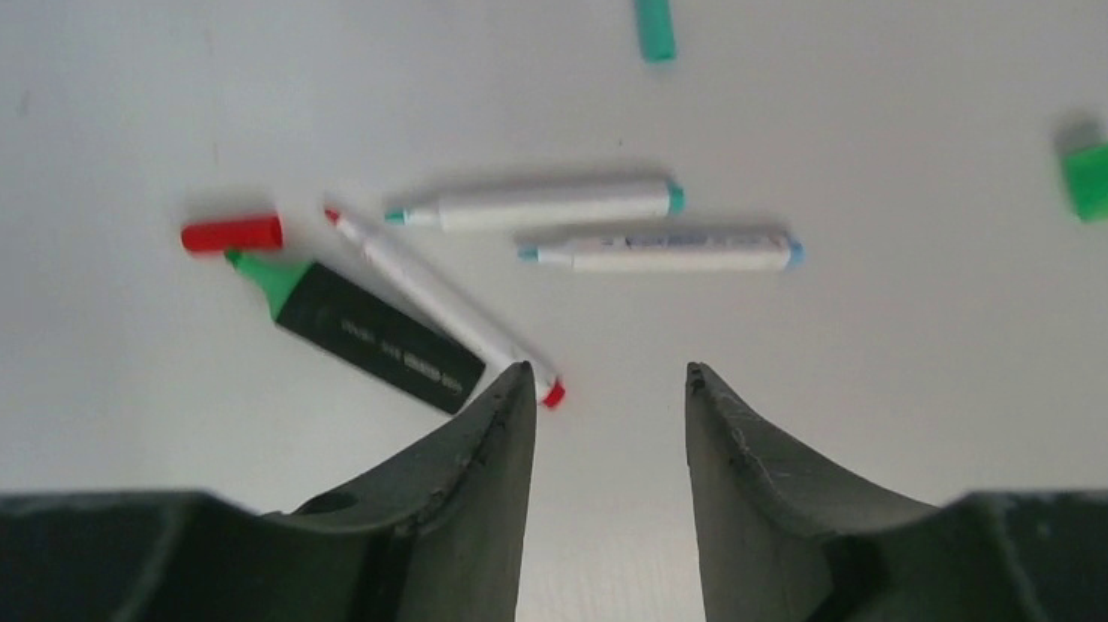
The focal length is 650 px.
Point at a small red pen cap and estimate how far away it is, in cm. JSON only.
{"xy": [248, 233], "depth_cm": 22.7}
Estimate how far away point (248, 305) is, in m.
0.236
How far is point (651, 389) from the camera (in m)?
0.262
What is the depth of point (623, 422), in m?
0.261
